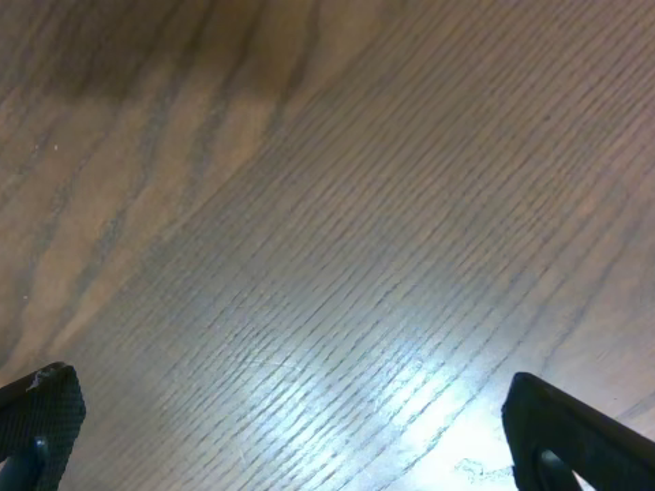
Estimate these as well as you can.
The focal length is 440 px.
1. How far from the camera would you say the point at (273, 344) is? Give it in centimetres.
About 20.5 cm.
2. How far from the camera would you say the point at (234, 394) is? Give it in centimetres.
About 20.8 cm.
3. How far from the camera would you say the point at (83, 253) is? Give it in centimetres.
About 18.8 cm.
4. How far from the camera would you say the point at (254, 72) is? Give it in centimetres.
About 18.0 cm.
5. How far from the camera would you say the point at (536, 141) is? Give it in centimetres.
About 19.8 cm.
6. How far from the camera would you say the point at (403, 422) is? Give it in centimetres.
About 22.0 cm.
